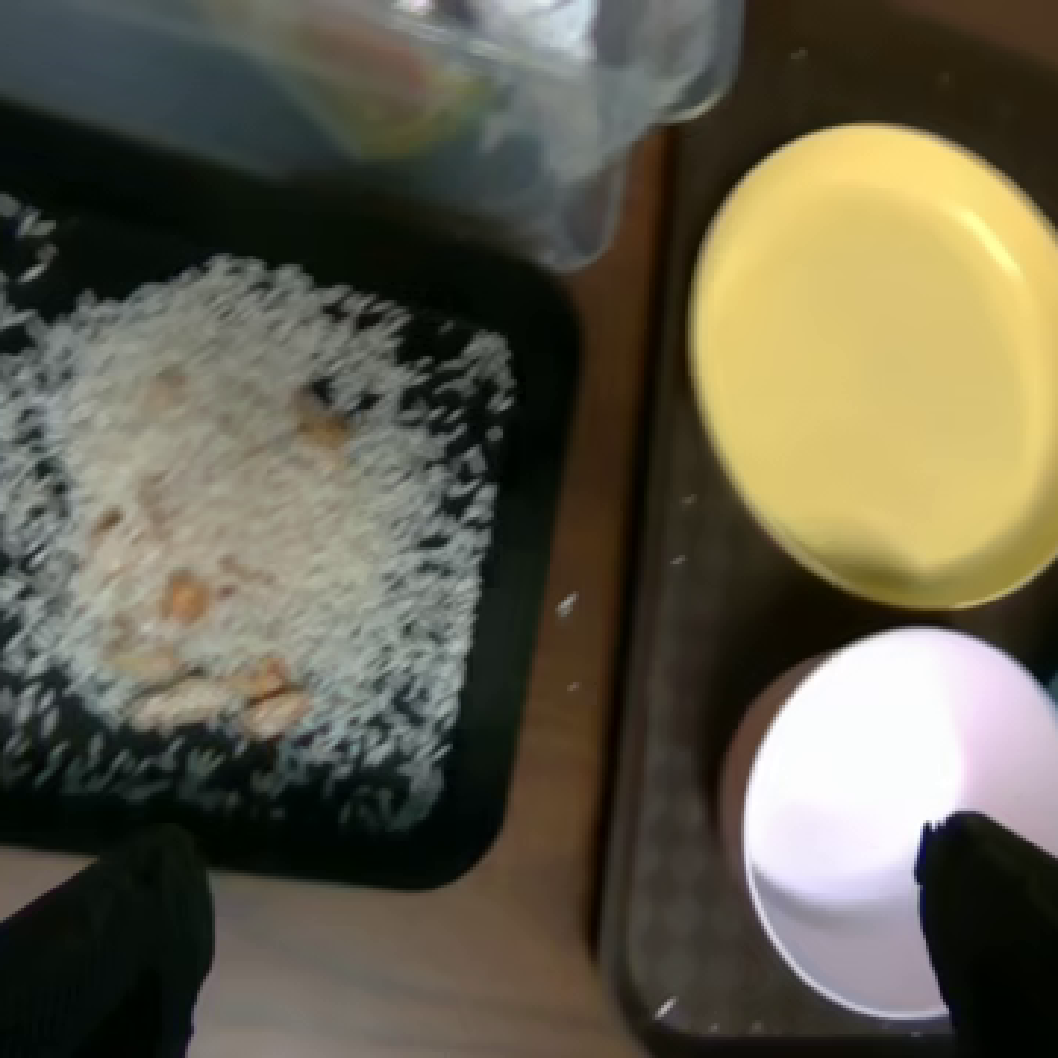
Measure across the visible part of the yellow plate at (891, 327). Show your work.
True size ~ 18.3 cm
Edge pixels: (900, 127), (900, 603)
Size in pixels = 603 - 127 = 476 px
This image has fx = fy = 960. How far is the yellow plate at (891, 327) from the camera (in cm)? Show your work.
Distance from the camera = focal length * true size / size in pixels = 960 * 18.3 / 476 = 36.9 cm
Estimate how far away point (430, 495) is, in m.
0.308
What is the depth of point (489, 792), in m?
0.291
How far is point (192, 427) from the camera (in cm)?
28.5
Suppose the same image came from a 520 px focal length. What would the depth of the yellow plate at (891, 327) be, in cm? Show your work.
Distance from the camera = focal length * true size / size in pixels = 520 * 18.3 / 476 = 20.0 cm
